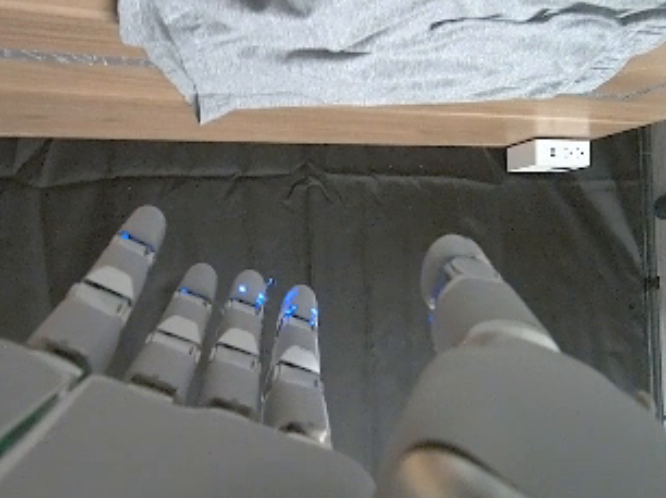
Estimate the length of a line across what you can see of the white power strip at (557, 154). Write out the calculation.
Physical span: about 16.2 cm
Endpoints: (508, 154), (588, 154)
Span in the image = 588 - 508 = 80 px
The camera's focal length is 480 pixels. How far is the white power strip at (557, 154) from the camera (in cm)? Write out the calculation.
Depth = focal length * physical span / span in the image = 480 * 16.2 / 80 = 97.2 cm
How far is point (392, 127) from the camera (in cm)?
73.2
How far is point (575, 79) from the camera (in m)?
0.517
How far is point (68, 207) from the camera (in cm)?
68.4
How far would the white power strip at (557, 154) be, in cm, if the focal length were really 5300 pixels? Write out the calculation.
Depth = focal length * physical span / span in the image = 5300 * 16.2 / 80 = 1073.2 cm
